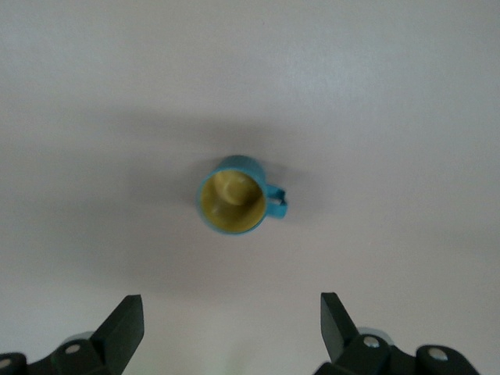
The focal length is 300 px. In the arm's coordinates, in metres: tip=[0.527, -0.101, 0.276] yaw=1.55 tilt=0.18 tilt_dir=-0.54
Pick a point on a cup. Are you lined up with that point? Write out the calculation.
Cup: pixel (237, 198)
Going straight down, the gripper lands at: (259, 178)
Offset right in the image ~ -0.031 m
Offset up in the image ~ -0.029 m
Image right, in the arm's axes = (cos(yaw), sin(yaw)) = (cos(1.55), sin(1.55)) = (0.021, 1.000)
Image up, in the arm's axes = (-sin(yaw), cos(yaw)) = (-1.000, 0.021)
Move = offset right * image right + offset up * image up = -0.031 * (0.021, 1.000) + (-0.029) * (-1.000, 0.021) = (0.028, -0.032) m
New position = tip + move = (0.527, -0.101) + (0.028, -0.032) = (0.555, -0.133) m
Distance to move = sqrt(0.028**2 + (-0.032)**2) = 0.043 m
Lined up (within 0.02 m)? 0.043 >= 0.02, so no
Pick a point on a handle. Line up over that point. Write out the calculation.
Handle: pixel (276, 208)
Going straight down, the gripper lands at: (259, 178)
Offset right in the image ~ 0.025 m
Offset up in the image ~ -0.025 m
Image right, in the arm's axes = (cos(yaw), sin(yaw)) = (cos(1.55), sin(1.55)) = (0.021, 1.000)
Image up, in the arm's axes = (-sin(yaw), cos(yaw)) = (-1.000, 0.021)
Move = offset right * image right + offset up * image up = 0.025 * (0.021, 1.000) + (-0.025) * (-1.000, 0.021) = (0.026, 0.024) m
New position = tip + move = (0.527, -0.101) + (0.026, 0.024) = (0.553, -0.077) m
Distance to move = sqrt(0.026**2 + 0.024**2) = 0.035 m
Lined up already (within 0.02 m)? 0.035 >= 0.02, so no
